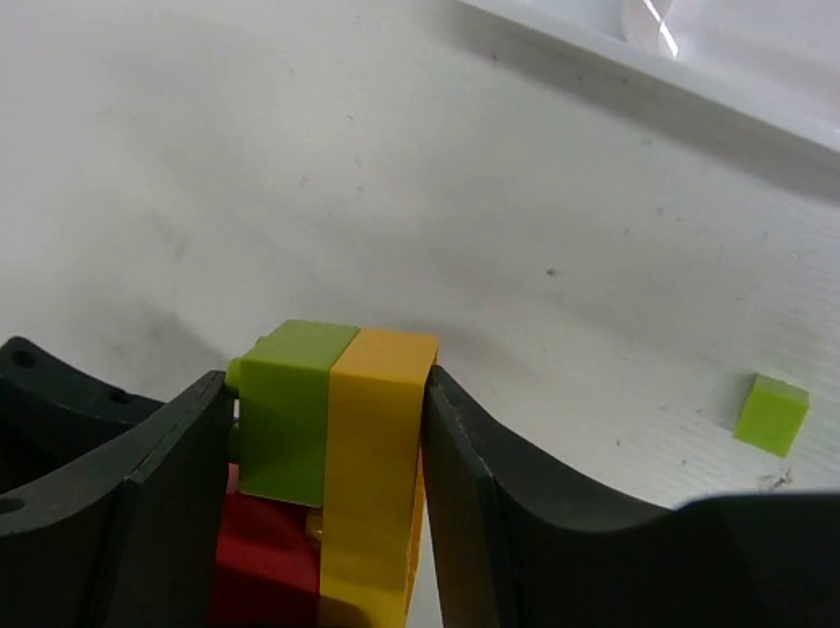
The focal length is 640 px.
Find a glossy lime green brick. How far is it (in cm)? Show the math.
Location: (774, 414)
Edges: (759, 446), (786, 383)
Size in the image = sqrt((786 - 759)^2 + (446 - 383)^2) = 69 px
Actual size: about 1.9 cm
Depth = focal length * actual size / size in the image = 640 * 1.9 / 69 = 17.6 cm
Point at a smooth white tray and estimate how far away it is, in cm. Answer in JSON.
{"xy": [766, 43], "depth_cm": 16.6}
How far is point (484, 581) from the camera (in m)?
0.077
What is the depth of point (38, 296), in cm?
40.2
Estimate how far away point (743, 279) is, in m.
0.178
